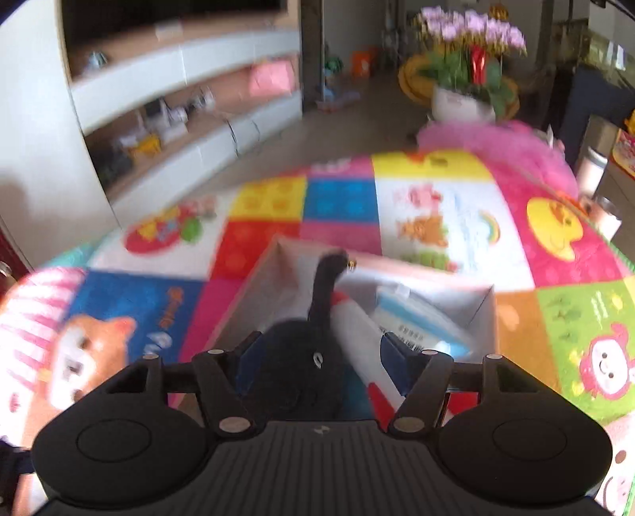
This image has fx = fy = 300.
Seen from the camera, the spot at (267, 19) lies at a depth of 149.6 cm.
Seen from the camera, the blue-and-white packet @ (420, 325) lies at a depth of 21.0 cm.
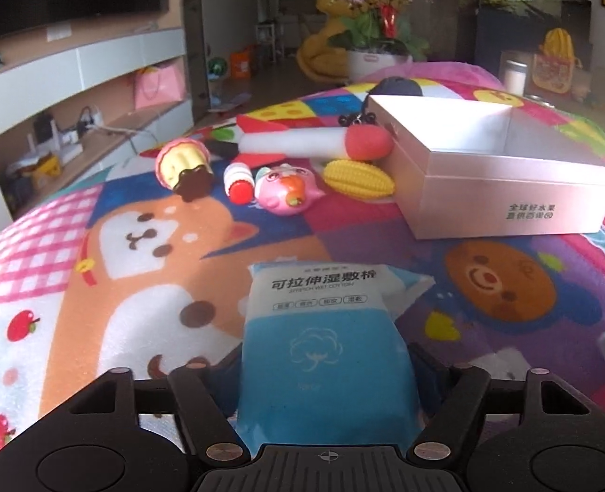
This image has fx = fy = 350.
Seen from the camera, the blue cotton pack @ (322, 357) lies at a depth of 11.2 cm.
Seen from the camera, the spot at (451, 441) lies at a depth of 5.9 cm.
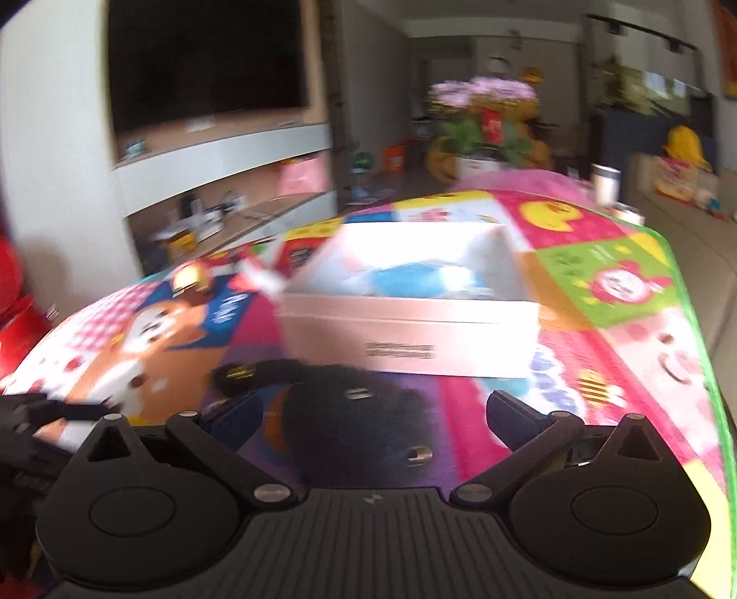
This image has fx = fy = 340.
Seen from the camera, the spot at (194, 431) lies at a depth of 7.4 cm.
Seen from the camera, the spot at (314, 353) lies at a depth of 27.5 cm.
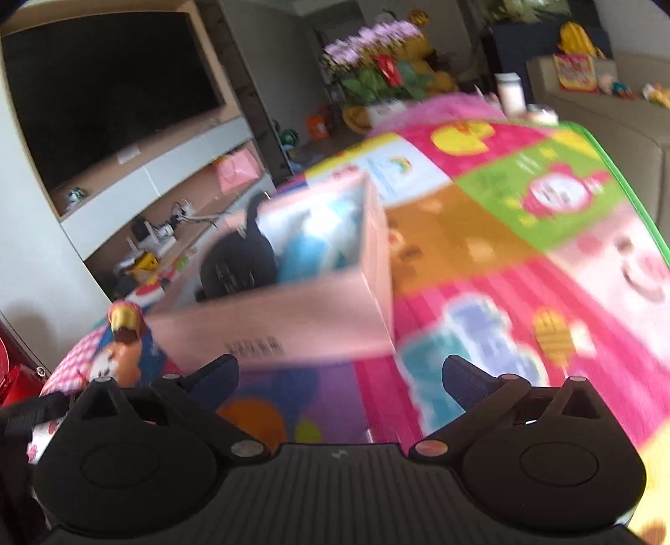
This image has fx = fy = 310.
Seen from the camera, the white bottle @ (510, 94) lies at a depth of 61.6 cm.
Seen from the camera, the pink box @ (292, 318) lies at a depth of 20.0 cm.
